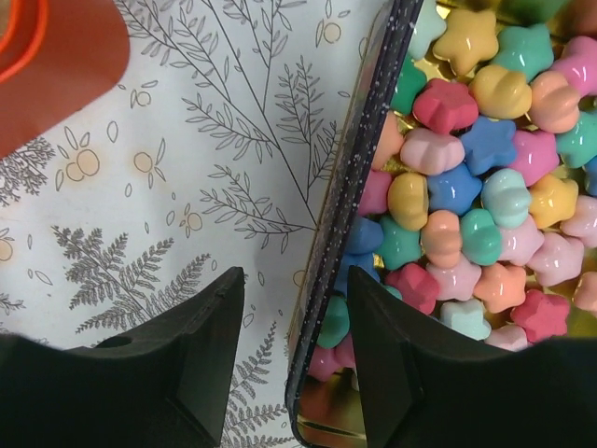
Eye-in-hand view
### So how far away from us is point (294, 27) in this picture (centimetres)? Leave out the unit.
14.8

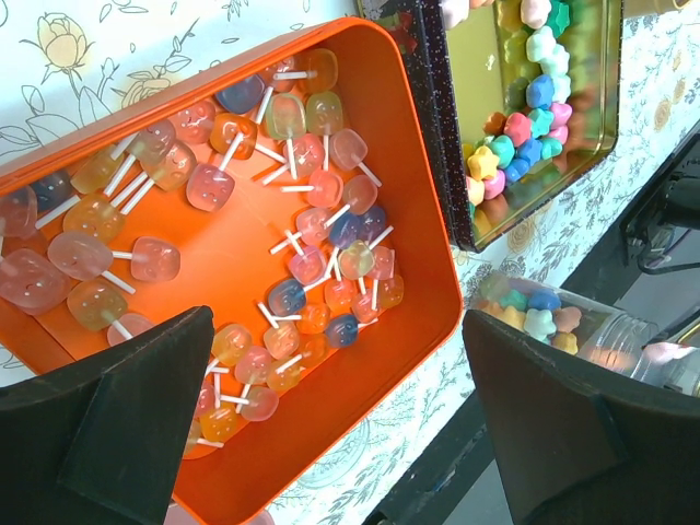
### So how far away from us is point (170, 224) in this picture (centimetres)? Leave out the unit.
20.3

